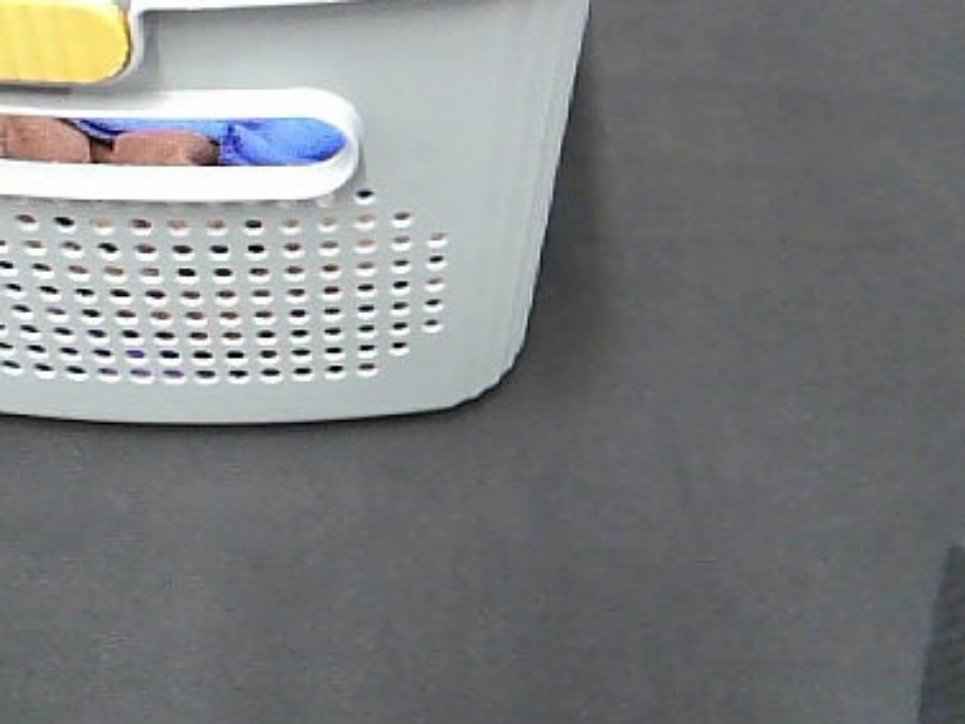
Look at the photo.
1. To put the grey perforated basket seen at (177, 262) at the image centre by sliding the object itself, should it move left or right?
right
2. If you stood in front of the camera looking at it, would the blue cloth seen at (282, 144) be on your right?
yes
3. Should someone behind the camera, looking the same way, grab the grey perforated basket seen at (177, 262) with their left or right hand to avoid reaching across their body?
left
